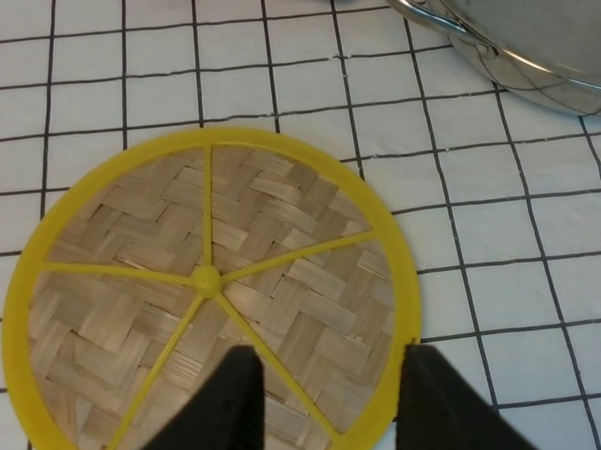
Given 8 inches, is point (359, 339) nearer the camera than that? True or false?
false
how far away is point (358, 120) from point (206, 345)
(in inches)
around 6.9 inches
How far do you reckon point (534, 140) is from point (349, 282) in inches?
around 6.2 inches
